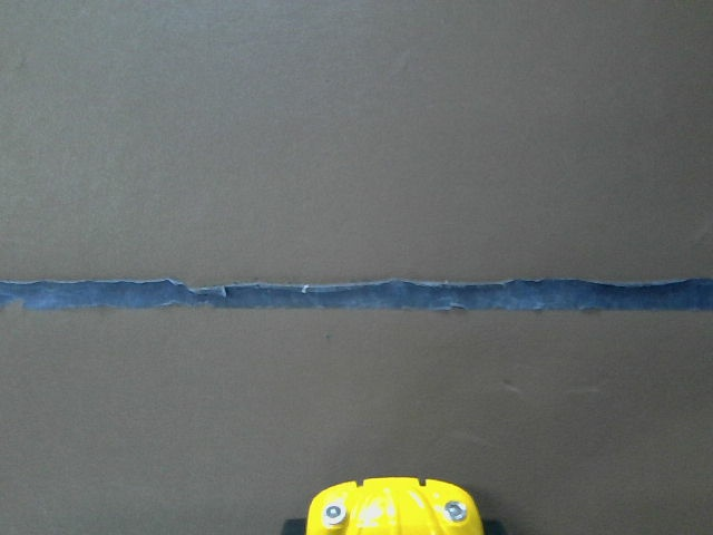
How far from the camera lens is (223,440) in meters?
0.163

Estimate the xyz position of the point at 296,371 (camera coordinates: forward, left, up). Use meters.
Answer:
(0.164, 0.019, -0.032)

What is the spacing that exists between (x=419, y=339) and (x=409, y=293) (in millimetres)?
15

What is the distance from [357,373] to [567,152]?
0.097m

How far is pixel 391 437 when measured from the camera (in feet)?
0.528

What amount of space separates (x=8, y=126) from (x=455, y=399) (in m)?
0.175

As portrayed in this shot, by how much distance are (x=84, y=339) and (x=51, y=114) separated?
77 millimetres

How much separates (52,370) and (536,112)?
7.00 inches

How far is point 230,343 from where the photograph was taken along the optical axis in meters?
0.166

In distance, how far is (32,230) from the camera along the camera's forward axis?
0.567 feet

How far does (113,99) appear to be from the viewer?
0.575 feet

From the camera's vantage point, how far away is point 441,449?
160 millimetres

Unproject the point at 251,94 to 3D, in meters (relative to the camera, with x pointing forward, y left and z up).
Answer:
(0.173, 0.035, 0.059)

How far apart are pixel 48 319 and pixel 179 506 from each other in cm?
7.4

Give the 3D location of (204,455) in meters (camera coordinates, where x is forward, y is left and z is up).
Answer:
(0.163, 0.048, -0.058)

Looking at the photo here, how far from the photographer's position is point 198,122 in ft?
0.568

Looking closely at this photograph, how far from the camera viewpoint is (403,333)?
6.43 inches

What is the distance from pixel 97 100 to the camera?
175mm
